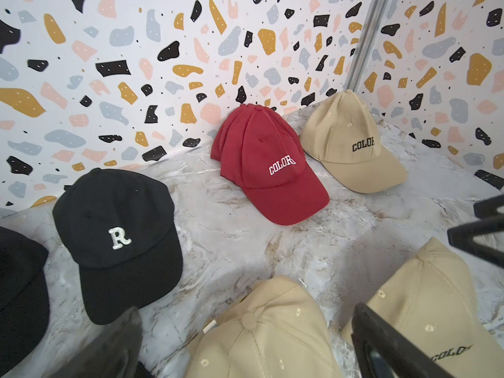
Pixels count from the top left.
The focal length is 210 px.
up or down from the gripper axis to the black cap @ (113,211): down
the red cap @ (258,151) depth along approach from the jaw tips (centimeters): 34.7
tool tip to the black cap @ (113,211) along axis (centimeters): 22.4
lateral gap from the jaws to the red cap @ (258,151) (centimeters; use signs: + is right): 2.7
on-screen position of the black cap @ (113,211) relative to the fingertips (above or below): above
